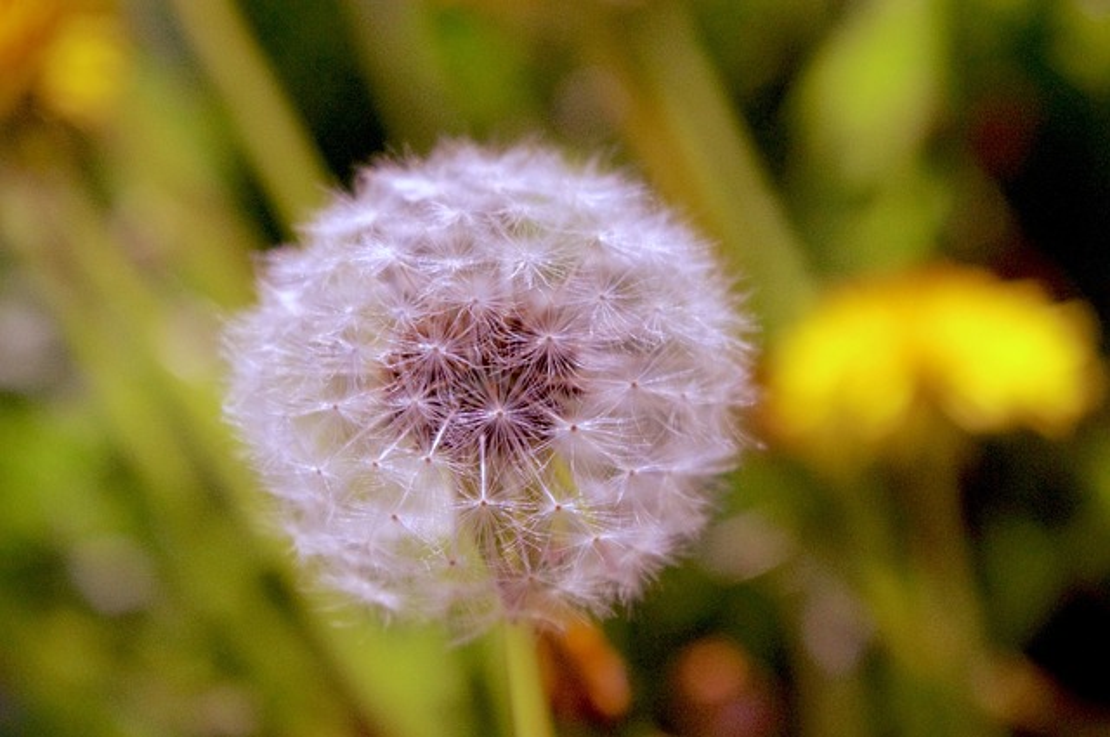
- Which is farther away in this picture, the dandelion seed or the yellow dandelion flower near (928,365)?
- the yellow dandelion flower
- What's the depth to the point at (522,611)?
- 0.137 metres
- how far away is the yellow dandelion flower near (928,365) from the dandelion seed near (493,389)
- 0.080 metres
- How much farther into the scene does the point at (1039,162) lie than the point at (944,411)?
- 0.059 metres
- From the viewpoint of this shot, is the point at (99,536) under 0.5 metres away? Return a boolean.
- true
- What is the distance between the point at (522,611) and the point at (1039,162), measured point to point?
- 0.155 metres
